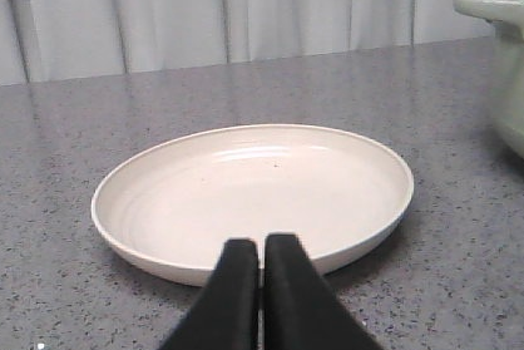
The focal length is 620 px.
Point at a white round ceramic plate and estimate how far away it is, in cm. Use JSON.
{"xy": [335, 188], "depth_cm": 41.4}
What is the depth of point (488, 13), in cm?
37.7
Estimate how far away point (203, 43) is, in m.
0.786
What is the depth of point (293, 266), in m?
0.103
